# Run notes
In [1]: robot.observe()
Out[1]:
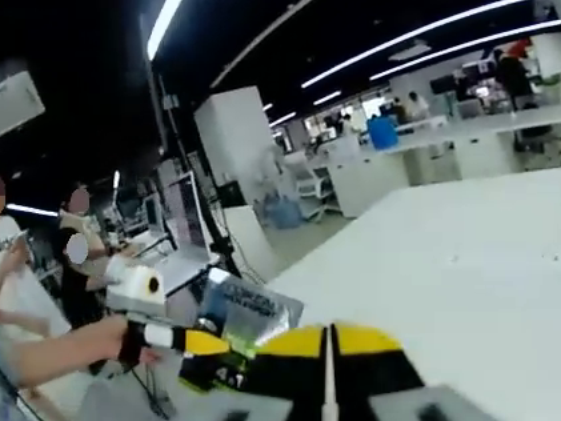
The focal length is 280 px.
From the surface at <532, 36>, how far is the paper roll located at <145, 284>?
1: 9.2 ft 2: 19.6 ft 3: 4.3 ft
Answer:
2: 19.6 ft
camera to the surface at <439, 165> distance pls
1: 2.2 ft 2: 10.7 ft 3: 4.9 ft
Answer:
2: 10.7 ft
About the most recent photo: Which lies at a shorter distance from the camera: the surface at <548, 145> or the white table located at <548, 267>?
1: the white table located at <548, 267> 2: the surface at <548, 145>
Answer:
1: the white table located at <548, 267>
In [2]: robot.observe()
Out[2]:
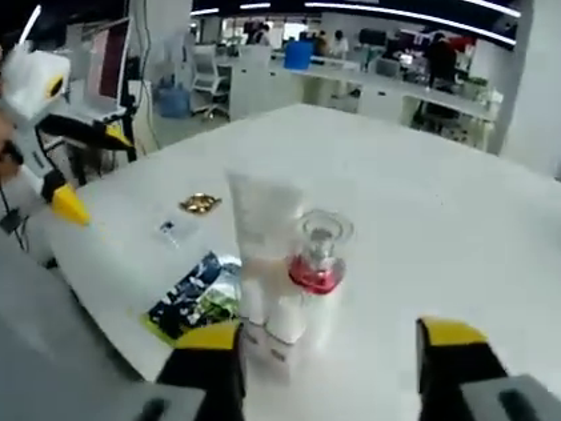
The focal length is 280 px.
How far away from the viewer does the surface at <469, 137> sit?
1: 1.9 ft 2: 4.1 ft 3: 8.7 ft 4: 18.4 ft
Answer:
3: 8.7 ft
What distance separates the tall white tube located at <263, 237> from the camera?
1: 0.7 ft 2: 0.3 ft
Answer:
1: 0.7 ft
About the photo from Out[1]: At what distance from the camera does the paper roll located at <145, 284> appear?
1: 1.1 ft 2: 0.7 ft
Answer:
1: 1.1 ft
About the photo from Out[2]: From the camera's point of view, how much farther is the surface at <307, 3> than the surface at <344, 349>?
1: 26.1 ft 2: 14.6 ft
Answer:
2: 14.6 ft
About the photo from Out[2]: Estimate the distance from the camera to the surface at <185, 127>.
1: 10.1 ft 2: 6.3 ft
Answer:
1: 10.1 ft
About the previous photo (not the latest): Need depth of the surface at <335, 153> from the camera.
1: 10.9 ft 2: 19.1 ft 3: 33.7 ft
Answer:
1: 10.9 ft
